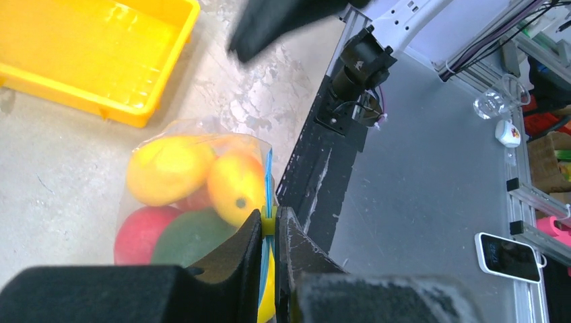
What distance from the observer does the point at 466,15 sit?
0.662m

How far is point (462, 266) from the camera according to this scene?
53.6 centimetres

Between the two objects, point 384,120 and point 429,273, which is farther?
point 384,120

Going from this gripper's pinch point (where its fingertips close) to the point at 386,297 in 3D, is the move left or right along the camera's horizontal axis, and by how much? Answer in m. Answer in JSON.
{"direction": "right", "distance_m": 0.018}

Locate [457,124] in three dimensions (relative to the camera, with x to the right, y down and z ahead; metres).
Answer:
(0.414, -0.099, 0.710)

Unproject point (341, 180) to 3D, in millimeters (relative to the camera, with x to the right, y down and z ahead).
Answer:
(90, 29, 511)

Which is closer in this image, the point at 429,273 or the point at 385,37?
the point at 385,37

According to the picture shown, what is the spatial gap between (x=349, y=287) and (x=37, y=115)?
1.621ft

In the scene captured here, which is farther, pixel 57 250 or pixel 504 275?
pixel 504 275

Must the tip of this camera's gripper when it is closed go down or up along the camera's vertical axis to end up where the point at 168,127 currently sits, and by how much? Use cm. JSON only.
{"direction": "up", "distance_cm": 8.0}

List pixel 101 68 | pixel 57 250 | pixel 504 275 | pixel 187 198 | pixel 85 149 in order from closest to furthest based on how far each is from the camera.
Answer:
pixel 187 198 < pixel 57 250 < pixel 85 149 < pixel 101 68 < pixel 504 275

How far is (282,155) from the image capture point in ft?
1.624

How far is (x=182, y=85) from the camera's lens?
47.9 cm

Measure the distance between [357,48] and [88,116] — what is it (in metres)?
0.419

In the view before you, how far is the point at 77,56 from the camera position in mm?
429

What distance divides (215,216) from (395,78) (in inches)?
24.43

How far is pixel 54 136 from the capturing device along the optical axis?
0.377 metres

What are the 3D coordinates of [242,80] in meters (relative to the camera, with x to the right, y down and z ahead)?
(-0.088, -0.153, 0.529)

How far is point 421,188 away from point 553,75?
106.6cm

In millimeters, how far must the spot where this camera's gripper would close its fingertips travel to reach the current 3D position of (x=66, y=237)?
326

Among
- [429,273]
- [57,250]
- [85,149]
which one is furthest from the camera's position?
[429,273]

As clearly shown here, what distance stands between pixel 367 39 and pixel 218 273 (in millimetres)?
480

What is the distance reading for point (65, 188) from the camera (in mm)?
358

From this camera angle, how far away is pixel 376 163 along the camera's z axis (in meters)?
0.558

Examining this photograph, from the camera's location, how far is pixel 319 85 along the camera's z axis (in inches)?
23.45

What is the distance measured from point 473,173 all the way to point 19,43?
0.860 metres

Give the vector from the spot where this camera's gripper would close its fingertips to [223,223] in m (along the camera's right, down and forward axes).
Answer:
(-0.041, 0.019, 0.063)
